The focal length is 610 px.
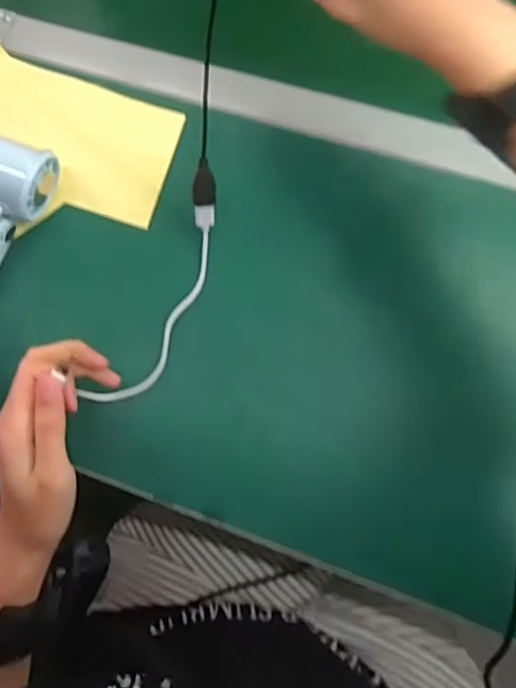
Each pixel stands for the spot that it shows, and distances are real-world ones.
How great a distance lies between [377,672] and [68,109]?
1.665 feet

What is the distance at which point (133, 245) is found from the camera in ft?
1.54

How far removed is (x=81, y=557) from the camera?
17.49 inches

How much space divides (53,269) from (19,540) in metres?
0.19

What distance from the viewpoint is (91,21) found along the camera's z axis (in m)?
0.85

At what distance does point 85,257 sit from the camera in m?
0.46

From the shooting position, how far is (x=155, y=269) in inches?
18.77

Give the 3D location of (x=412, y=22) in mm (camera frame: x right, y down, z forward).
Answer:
(90, -190, 348)

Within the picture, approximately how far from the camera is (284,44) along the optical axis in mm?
760

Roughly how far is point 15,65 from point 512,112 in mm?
374

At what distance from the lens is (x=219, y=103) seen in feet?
1.86

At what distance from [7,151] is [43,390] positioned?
0.18 metres

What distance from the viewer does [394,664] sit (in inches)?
23.02

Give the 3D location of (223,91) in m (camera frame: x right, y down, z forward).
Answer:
(-0.033, -0.249, 0.565)

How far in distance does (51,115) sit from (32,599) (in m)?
0.35

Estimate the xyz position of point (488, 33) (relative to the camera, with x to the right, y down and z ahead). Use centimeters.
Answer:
(12.6, -17.3, 33.4)

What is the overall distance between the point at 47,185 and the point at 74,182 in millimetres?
39

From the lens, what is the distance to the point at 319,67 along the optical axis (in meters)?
0.76
